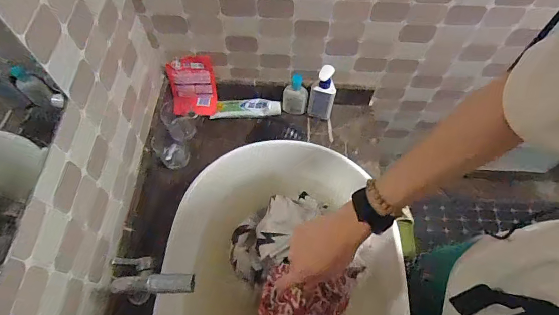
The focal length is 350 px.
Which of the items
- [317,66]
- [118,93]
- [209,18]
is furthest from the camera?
[317,66]

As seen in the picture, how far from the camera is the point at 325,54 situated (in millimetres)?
799

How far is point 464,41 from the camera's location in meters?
0.745

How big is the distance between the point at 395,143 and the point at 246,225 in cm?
64.2

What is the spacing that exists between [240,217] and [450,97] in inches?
24.70

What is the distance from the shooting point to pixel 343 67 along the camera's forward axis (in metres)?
0.838

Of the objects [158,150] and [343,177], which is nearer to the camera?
[343,177]

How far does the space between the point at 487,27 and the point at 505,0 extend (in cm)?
6.3

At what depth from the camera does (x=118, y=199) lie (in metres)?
0.683

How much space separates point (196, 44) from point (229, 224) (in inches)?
16.45

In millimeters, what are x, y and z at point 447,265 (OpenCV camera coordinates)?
(342, 221, 714)

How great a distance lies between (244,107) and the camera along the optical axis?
2.964 feet

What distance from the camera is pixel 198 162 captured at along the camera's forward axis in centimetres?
86.6

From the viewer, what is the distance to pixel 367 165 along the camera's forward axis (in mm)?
840

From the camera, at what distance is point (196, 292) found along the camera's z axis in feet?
2.010

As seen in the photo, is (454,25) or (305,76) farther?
(305,76)

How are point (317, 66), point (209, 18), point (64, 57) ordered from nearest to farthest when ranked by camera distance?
point (64, 57) < point (209, 18) < point (317, 66)

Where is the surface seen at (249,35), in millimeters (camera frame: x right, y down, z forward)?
(-66, -269, 772)

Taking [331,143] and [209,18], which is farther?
[331,143]

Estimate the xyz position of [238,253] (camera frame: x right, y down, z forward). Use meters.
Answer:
(-0.079, 0.181, 0.662)

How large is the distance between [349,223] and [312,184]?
24.0cm

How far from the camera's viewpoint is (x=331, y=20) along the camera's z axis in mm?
718

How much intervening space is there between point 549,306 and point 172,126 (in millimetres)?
767
